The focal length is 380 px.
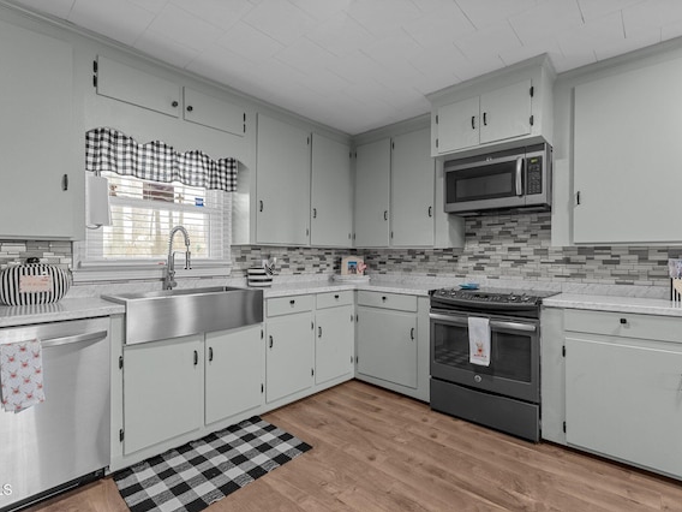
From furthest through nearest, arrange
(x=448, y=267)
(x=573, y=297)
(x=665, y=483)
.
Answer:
(x=448, y=267)
(x=573, y=297)
(x=665, y=483)

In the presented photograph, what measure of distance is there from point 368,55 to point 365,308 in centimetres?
201

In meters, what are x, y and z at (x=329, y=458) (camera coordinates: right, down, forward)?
(-0.06, 1.18, 2.24)

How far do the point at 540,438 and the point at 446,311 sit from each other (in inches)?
39.1

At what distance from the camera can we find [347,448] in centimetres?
234

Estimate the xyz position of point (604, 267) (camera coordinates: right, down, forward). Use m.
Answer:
(1.88, 0.08, 2.65)

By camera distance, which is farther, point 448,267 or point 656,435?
point 448,267

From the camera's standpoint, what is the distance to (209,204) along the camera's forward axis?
318 cm

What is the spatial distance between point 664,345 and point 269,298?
7.93ft

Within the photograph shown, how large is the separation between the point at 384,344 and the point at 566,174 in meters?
1.91

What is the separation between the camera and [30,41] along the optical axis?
2065 millimetres

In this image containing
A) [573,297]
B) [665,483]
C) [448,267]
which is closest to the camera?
[665,483]

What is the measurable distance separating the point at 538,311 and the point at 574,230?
649mm

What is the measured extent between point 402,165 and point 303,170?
3.08 ft

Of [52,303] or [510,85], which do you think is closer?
[52,303]

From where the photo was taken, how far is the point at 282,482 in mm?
2010

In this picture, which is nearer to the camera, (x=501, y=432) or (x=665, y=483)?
(x=665, y=483)

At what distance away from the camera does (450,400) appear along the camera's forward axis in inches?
109

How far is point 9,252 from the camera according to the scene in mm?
2200

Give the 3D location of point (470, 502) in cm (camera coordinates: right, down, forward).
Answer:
(62, 119, 182)

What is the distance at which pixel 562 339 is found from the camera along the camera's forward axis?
2311mm

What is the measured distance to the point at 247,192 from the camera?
10.3 ft

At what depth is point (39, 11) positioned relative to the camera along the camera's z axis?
2078 millimetres
